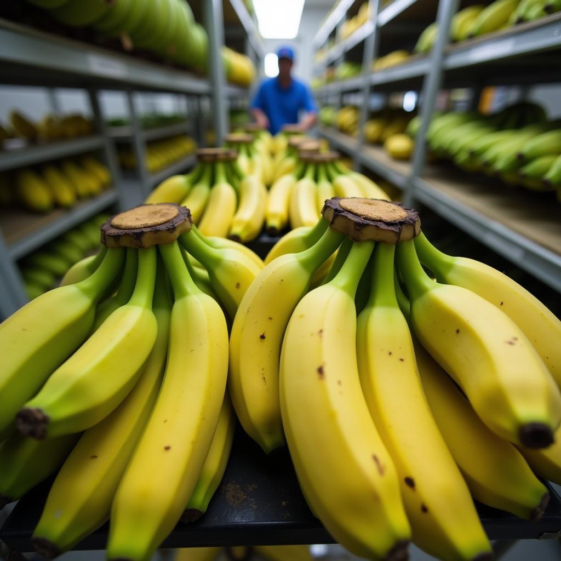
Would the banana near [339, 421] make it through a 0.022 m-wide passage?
Nope.
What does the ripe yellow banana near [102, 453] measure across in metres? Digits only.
0.030
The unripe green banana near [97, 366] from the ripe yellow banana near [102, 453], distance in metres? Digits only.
0.052
